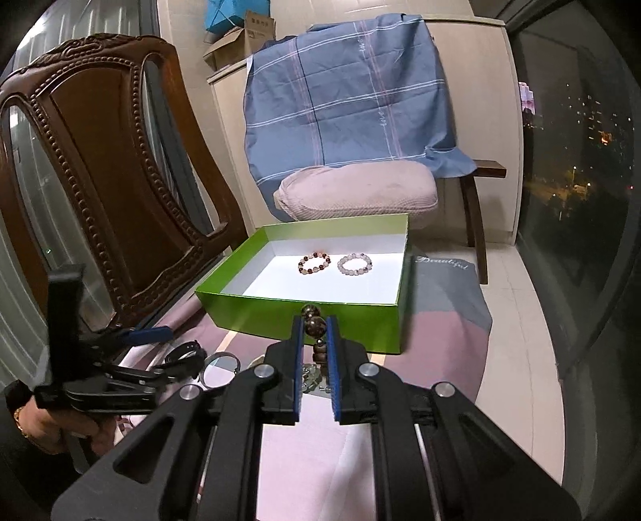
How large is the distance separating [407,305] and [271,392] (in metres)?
0.261

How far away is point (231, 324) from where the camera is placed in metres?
0.328

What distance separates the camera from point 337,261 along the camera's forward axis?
427 millimetres

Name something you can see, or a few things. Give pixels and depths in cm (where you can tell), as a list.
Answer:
- green box (280,312): 27.0 cm
- pale beaded bracelet (355,264)
- carved wooden chair (100,180)
- brown beaded bracelet (315,326)
- dark beaded bracelet (315,262)

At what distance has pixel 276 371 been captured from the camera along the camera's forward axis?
0.246 ft

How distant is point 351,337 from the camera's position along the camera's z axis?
0.250 meters

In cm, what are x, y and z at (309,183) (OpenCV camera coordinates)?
(-1.9, -20.2, 62.5)

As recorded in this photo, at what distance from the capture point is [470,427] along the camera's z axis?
46 mm

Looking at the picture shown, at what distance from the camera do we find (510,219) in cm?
91.4

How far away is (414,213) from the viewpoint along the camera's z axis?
420 mm

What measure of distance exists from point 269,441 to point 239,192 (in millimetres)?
1493

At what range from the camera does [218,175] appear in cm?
44.3

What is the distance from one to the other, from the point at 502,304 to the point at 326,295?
791mm

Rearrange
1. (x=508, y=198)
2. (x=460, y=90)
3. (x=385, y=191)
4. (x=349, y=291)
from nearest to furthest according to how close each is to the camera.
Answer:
(x=349, y=291), (x=385, y=191), (x=460, y=90), (x=508, y=198)

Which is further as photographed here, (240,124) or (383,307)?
(240,124)

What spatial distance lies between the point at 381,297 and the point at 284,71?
1116 millimetres

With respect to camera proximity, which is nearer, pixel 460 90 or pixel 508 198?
pixel 460 90

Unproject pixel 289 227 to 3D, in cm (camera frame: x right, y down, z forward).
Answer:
(-5.1, -6.2, 45.4)
